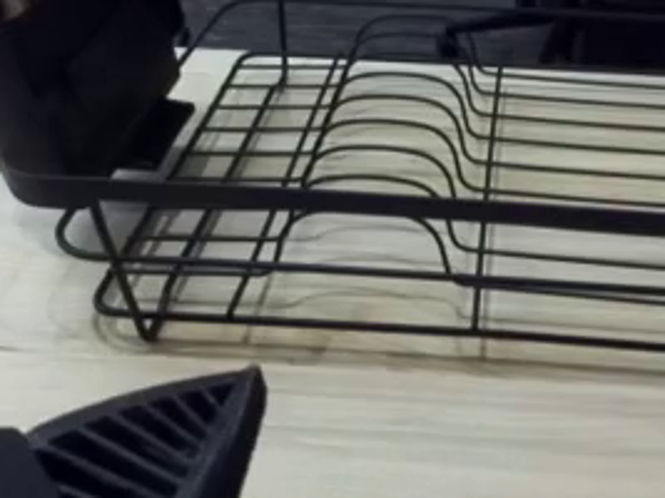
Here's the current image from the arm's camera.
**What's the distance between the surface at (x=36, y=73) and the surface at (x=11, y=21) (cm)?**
Close to 2.5 cm.

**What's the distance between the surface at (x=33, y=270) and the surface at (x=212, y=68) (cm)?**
Close to 23.3 cm.

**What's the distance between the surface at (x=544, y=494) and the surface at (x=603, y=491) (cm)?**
Close to 2.4 cm.

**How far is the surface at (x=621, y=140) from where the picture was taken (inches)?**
The camera is 21.5 in from the surface at (x=621, y=140).

